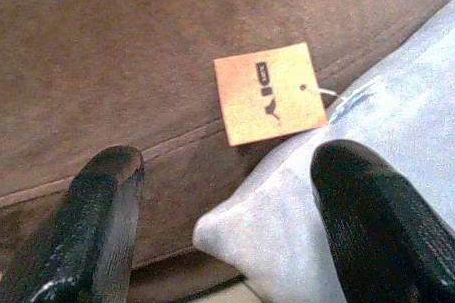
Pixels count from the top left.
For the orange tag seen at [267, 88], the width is 4.5 centimeters.
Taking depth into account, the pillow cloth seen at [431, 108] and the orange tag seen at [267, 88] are 6.9 centimeters apart.
